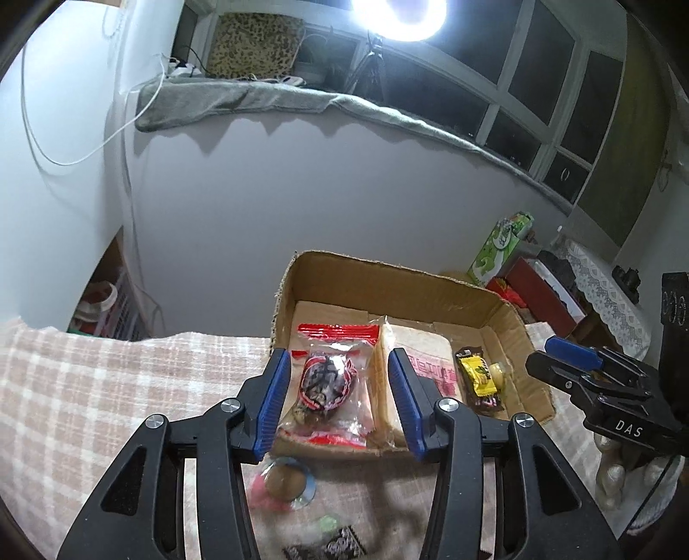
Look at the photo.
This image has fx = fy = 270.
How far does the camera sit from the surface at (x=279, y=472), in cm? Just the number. 14.2
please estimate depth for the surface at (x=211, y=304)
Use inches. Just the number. 28.2
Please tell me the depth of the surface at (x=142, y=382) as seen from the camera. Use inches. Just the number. 6.4
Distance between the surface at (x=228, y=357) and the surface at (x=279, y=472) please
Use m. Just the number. 0.108
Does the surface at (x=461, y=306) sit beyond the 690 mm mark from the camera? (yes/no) no
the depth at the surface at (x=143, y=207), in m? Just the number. 0.471
